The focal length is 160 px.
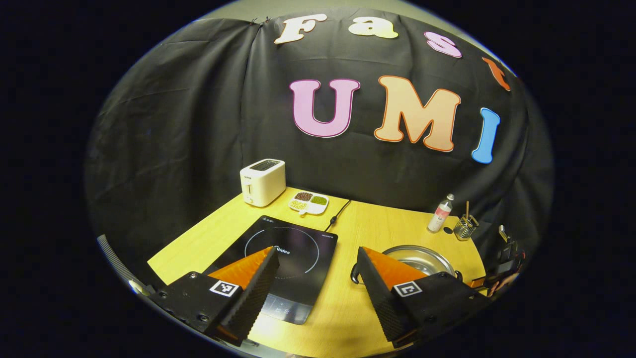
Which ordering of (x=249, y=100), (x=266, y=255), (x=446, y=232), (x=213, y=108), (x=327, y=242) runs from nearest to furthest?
(x=266, y=255) < (x=327, y=242) < (x=446, y=232) < (x=213, y=108) < (x=249, y=100)

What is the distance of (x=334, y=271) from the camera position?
37.1cm

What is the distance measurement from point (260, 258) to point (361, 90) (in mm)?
643

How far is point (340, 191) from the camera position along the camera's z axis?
2.431 ft

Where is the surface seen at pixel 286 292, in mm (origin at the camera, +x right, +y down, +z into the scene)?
(-68, 270, 262)

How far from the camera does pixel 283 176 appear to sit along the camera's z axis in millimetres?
741

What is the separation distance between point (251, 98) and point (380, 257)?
2.882 ft

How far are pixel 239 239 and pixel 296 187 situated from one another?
462mm

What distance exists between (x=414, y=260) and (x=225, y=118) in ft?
3.42

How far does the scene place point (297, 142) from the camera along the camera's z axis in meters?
0.70

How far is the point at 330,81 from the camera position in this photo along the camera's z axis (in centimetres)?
51.6

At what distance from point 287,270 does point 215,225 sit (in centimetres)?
33.7

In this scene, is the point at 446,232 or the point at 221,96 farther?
the point at 221,96

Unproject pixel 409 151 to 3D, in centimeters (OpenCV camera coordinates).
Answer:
(36.5, -14.0, 54.9)

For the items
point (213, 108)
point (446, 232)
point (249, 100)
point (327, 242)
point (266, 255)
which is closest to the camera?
point (266, 255)

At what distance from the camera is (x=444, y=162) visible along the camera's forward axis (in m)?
0.51

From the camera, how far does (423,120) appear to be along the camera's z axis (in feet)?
1.51

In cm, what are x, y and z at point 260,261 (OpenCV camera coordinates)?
(-4.9, 7.6, 11.3)

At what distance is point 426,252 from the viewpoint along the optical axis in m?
0.34

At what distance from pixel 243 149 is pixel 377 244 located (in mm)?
824

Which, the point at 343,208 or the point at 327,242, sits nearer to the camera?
the point at 327,242

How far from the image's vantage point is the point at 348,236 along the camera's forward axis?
51.4 cm
